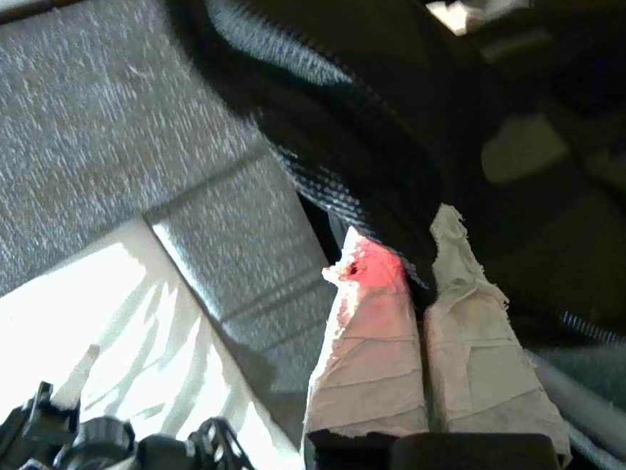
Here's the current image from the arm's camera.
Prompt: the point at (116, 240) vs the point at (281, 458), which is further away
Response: the point at (281, 458)

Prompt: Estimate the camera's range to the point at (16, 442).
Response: 26.2 inches

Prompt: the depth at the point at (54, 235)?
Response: 24.0 inches

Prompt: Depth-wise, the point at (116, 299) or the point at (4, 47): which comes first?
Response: the point at (4, 47)

